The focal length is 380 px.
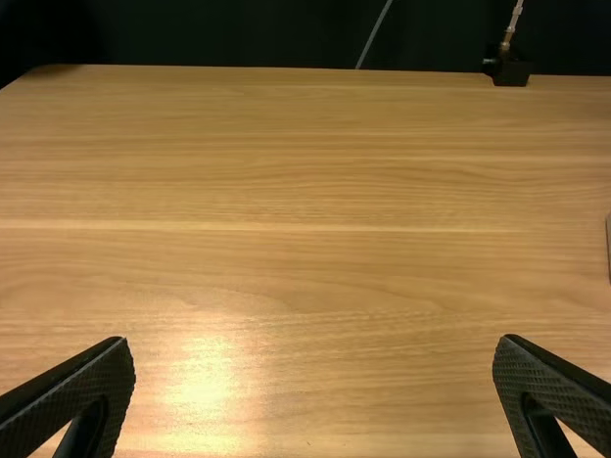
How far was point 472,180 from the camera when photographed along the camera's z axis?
1.195ft

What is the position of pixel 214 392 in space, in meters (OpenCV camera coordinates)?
(-0.050, 0.091, 0.212)

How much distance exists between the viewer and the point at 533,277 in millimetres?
276

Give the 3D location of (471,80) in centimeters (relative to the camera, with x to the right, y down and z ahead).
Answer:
(24.1, -21.6, 54.9)

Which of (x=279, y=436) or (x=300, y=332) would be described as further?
(x=300, y=332)

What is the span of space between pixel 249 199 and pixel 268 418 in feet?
0.62

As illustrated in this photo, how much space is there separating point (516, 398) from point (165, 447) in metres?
0.18

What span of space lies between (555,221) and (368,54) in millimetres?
389

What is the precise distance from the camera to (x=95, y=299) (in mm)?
257

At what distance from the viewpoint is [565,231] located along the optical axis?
31.4cm

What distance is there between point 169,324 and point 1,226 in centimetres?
18.3

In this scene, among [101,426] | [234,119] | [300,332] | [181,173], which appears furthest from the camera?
[234,119]

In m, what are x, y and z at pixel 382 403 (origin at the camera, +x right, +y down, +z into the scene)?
(0.042, 0.096, 0.208)

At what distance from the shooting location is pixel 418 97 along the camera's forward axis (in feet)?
1.65

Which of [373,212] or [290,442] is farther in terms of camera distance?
[373,212]

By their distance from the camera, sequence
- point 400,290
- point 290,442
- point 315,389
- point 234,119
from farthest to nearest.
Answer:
point 234,119
point 400,290
point 315,389
point 290,442

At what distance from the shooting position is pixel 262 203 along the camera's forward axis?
33.5cm

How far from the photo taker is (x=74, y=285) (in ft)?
0.87

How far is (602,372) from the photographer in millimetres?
223

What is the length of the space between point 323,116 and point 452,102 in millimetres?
176

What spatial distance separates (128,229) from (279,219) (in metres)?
0.12

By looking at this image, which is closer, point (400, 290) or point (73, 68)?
point (400, 290)

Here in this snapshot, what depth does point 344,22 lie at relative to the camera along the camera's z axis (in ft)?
1.81
